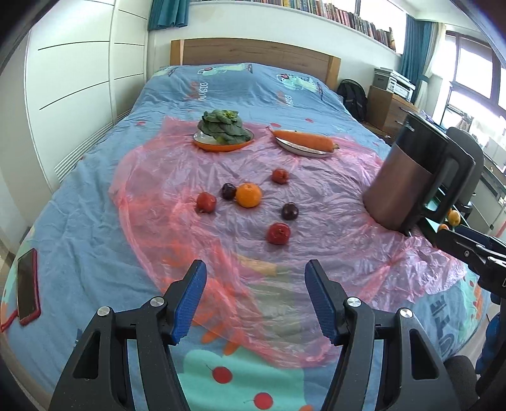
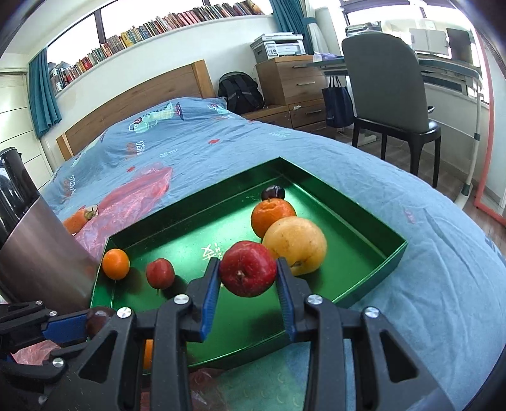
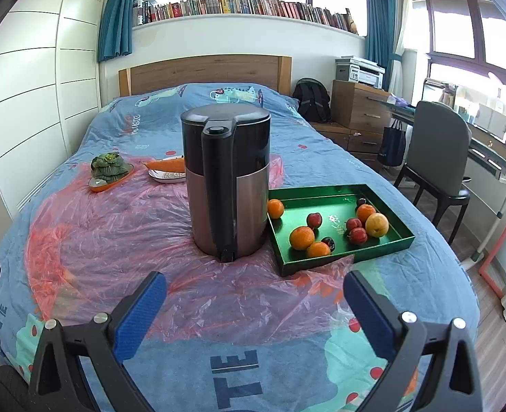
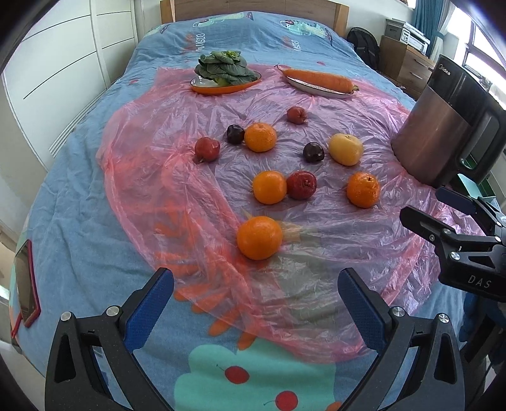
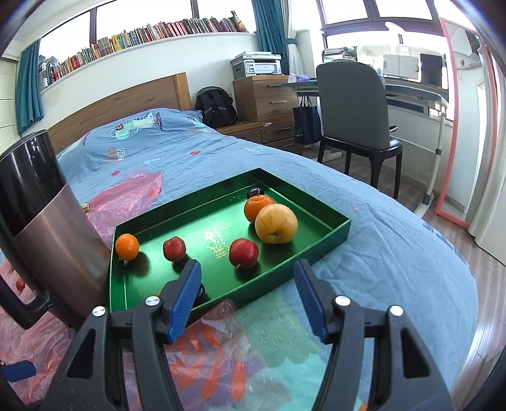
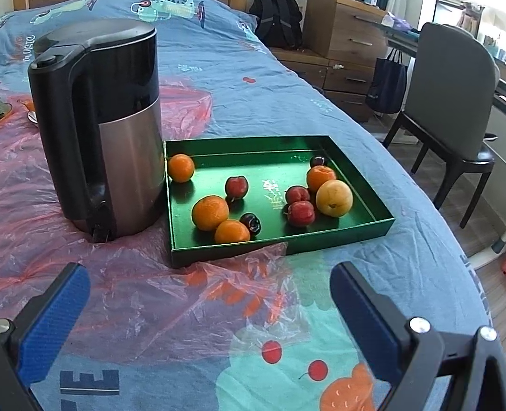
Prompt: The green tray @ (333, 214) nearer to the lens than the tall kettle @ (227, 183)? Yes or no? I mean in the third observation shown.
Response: No.

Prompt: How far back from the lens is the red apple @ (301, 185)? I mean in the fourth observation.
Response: 20.5 centimeters from the camera.

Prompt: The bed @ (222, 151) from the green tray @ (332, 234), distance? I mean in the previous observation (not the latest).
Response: Just about 53.1 centimeters.

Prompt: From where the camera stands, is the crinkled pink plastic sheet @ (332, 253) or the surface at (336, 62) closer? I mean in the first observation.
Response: The crinkled pink plastic sheet @ (332, 253) is in front.

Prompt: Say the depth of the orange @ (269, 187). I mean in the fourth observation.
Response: Around 20.2 centimeters.

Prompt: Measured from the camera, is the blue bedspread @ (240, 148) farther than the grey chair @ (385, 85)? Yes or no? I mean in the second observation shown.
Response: No.

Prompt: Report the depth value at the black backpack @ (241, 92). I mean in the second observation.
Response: 137.2 centimeters or so.

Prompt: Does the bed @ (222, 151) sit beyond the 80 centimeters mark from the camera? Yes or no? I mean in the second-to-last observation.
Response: No.

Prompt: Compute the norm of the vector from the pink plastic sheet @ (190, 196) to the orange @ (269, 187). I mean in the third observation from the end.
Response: Somewhere around 8.5 centimeters.

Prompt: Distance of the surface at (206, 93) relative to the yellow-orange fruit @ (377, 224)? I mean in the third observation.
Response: I'd say 130.2 centimeters.

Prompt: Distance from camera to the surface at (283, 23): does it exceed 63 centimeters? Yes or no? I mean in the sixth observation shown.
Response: Yes.

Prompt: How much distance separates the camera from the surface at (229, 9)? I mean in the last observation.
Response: I'd say 133.2 centimeters.

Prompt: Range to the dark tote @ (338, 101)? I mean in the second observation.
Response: Maybe 119.4 centimeters.

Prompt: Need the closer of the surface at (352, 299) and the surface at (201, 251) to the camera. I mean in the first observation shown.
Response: The surface at (352, 299) is nearer the lens.

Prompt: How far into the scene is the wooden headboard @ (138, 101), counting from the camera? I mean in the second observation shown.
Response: 125.9 centimeters from the camera.

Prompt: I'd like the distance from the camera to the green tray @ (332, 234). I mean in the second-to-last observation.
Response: The depth is 20.6 centimeters.

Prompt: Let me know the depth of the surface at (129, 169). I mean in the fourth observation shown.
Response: Its depth is about 21.7 centimeters.

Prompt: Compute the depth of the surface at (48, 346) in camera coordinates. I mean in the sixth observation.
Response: Estimated at 6.5 centimeters.

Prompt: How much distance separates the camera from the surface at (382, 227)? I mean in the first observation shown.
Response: Approximately 34.0 centimeters.

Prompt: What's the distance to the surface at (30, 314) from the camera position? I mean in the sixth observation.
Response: 6.4 centimeters.

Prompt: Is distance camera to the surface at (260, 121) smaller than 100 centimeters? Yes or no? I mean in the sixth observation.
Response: Yes.

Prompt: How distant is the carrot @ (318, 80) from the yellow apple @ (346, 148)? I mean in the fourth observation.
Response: approx 28.5 centimeters

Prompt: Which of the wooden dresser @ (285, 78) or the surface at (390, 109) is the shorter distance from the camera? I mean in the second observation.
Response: That's the surface at (390, 109).

